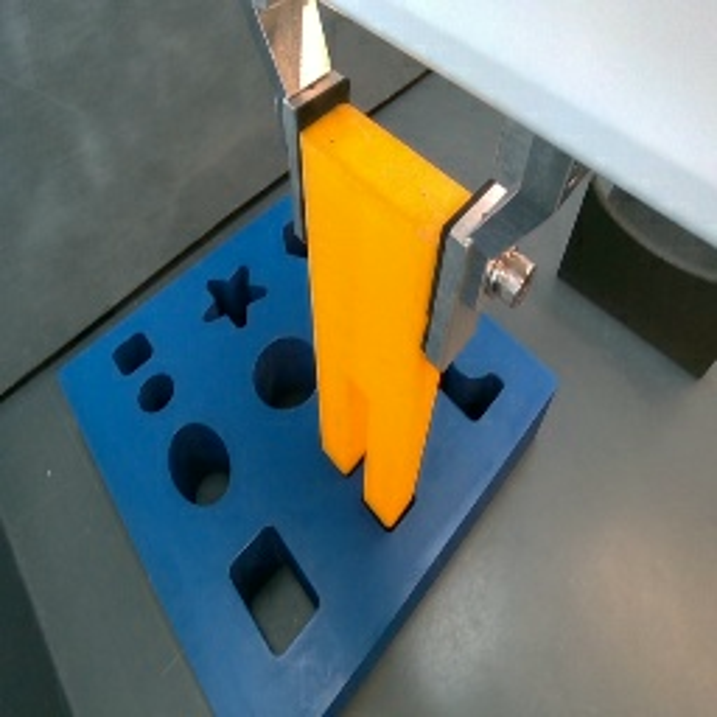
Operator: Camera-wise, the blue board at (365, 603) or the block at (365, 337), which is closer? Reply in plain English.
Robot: Of the blue board at (365, 603) and the block at (365, 337), nearest the camera position is the block.
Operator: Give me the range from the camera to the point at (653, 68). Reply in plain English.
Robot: The picture puts the point at (653, 68) at a depth of 6.0 centimetres.
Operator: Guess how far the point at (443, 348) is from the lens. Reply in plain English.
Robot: From the lens, the point at (443, 348) is about 12.9 centimetres away.
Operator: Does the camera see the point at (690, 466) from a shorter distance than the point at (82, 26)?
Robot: Yes
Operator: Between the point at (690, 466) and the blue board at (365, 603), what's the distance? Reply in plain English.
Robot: Straight-line distance, the point at (690, 466) to the blue board at (365, 603): 23.6 centimetres.
